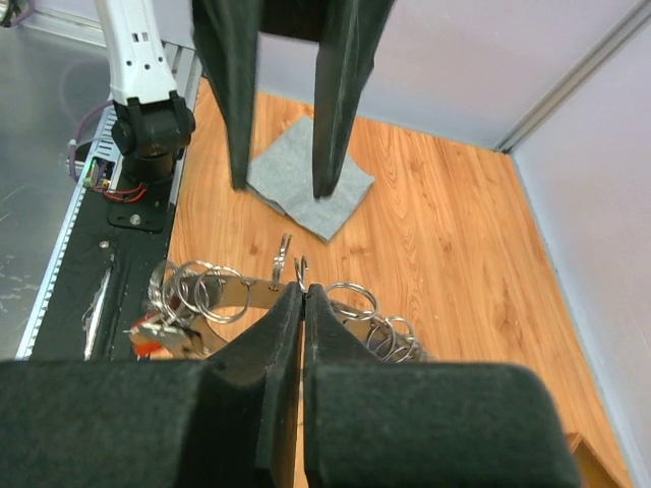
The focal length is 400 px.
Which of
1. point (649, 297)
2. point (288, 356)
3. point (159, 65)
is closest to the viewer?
point (288, 356)

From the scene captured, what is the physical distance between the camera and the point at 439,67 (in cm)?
79.5

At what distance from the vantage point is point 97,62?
66.4 centimetres

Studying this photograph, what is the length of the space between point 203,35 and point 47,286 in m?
0.436

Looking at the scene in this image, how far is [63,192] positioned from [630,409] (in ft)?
3.000

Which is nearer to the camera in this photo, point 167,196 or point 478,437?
point 478,437

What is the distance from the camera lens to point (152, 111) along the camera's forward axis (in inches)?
17.94

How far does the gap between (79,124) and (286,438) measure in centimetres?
65.1

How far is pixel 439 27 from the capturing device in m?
0.725

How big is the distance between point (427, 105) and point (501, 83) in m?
0.156

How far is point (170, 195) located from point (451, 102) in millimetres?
631

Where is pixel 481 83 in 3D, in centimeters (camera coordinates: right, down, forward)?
(33.6, -33.3, 82.9)

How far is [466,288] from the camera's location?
67.9 cm

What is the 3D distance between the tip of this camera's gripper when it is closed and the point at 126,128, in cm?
40.4

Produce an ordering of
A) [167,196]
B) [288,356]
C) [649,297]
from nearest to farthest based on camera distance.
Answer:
[288,356] → [167,196] → [649,297]

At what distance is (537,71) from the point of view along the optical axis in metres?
0.809

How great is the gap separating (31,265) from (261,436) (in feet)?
1.729

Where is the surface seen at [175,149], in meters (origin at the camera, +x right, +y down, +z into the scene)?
(-0.185, -0.115, 0.496)

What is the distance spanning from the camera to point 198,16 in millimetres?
147

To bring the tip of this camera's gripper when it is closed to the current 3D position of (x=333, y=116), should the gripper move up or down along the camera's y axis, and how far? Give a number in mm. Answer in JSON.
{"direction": "up", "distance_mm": 58}

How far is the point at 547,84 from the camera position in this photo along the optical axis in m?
0.837

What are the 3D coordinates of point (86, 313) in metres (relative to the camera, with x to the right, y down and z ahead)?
(-0.274, 0.084, 0.456)

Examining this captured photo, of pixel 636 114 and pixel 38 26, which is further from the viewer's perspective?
pixel 636 114

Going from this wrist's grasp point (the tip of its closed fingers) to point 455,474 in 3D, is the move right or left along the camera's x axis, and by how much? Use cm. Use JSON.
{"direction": "right", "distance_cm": 1.6}

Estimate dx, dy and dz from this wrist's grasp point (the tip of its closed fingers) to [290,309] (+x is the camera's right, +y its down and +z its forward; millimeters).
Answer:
(-3, 0, -35)

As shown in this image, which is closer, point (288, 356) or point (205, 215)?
point (288, 356)

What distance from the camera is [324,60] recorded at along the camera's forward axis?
0.143 meters
